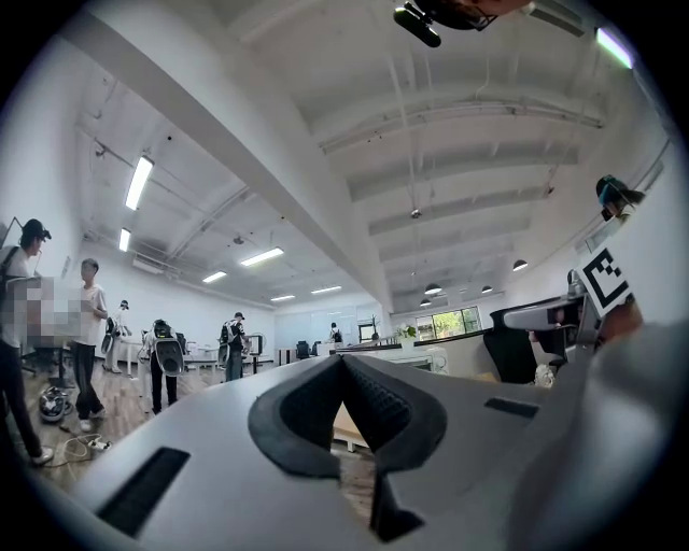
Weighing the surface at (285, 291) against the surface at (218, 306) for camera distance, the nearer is the surface at (218, 306).
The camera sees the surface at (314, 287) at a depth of 6.3 metres.
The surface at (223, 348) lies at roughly 2.7 metres from the camera.
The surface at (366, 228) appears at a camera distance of 3.9 metres.
